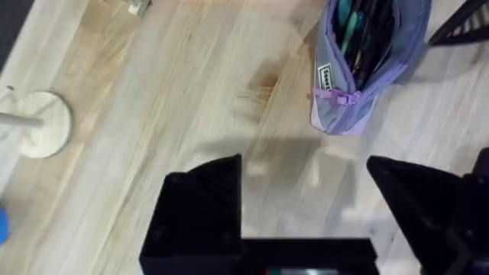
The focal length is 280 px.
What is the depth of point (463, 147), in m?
0.37
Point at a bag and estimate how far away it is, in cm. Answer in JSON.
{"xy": [344, 104], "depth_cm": 31.0}
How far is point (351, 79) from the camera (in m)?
0.31
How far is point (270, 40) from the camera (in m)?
0.41
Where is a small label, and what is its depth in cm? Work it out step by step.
Pixel: (325, 69)
Edge pixels: (324, 65), (326, 89)
Apparent span = √((326 - 324)² + (89 - 65)²) = 24 px
Physical span ≈ 3.0 cm
Depth = focal length × physical span / apparent span = 280 × 3.0 / 24 = 35.0 cm
